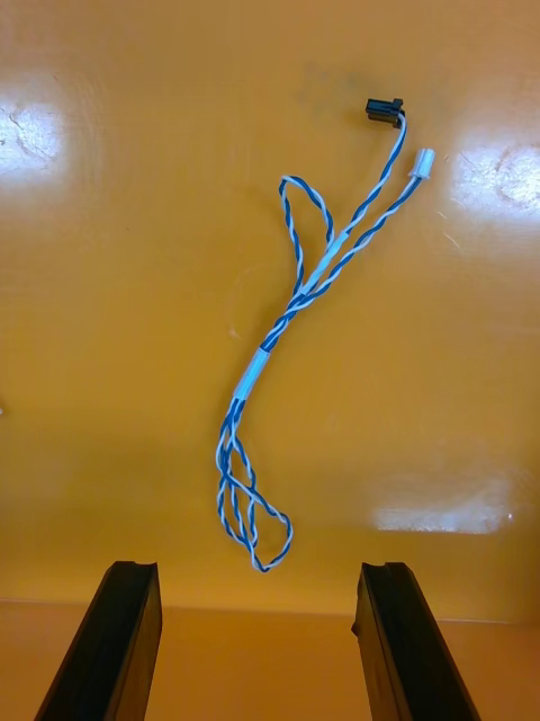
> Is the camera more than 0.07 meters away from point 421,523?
yep
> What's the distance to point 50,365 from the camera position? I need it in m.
approx. 0.156 meters
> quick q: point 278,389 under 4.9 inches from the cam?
nope
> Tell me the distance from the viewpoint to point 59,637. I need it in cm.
approx. 17.5 centimeters
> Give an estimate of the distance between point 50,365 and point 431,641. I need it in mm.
approx. 139 millimeters
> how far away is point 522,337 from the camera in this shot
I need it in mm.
approx. 157 millimeters
